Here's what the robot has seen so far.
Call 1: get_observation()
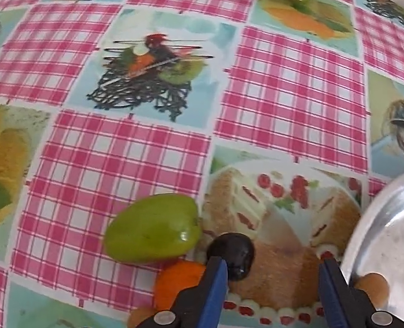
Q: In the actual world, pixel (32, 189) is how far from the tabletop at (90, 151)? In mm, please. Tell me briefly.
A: Best guess: 53 millimeters.
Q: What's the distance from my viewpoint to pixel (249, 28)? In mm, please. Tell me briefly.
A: Looks like 246 millimeters.
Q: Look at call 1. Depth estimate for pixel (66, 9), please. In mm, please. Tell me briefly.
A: Depth: 252 millimeters.
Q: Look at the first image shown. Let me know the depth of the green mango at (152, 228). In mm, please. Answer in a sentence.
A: It's about 143 millimeters away.
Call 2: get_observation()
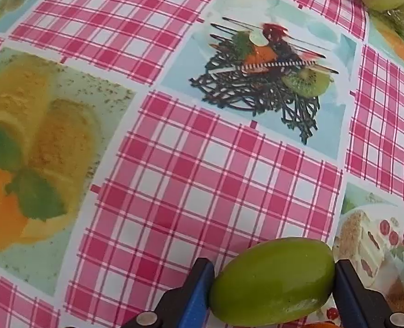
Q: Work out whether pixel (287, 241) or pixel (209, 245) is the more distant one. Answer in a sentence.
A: The more distant is pixel (209, 245).
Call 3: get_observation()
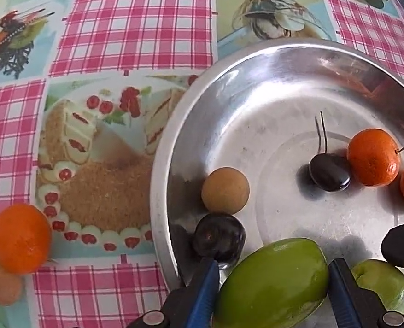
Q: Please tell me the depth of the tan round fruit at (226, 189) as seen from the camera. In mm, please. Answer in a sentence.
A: It's 148 millimeters away.
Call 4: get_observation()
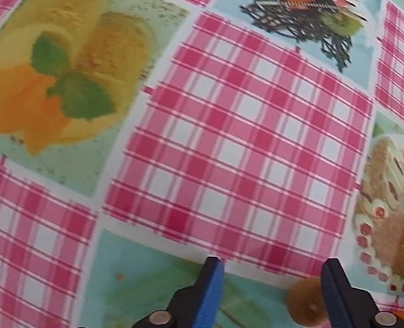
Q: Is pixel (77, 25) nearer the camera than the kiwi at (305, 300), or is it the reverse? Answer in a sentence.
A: I'd say the kiwi at (305, 300).
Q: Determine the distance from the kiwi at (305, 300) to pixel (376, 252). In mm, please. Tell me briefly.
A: About 68 millimeters.
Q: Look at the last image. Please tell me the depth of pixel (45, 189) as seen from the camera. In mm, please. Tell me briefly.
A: Estimated at 122 millimeters.
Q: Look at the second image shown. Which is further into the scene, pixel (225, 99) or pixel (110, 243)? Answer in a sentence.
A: Pixel (225, 99) is more distant.
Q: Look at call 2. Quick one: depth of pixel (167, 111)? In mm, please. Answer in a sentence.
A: It's 154 millimeters away.
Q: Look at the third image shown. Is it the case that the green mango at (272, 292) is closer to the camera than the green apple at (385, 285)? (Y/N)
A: Y
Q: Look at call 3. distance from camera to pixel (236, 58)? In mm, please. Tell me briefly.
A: Roughly 161 millimeters from the viewpoint.
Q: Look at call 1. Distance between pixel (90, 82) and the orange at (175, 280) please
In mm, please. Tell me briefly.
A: About 169 millimeters.
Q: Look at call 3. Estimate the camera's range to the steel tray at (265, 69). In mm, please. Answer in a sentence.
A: The depth is 176 millimeters.
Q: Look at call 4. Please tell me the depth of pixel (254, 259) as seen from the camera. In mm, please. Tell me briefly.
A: Approximately 132 millimeters.
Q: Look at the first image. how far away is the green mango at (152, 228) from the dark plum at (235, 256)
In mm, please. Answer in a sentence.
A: It's about 48 millimeters.
